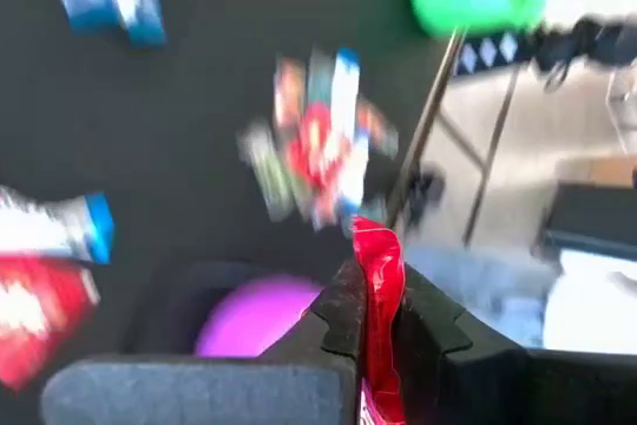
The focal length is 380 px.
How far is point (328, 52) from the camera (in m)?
0.428
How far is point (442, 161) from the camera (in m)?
2.105
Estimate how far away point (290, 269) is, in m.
0.410
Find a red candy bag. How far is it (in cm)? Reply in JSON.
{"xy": [27, 294], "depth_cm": 25.8}
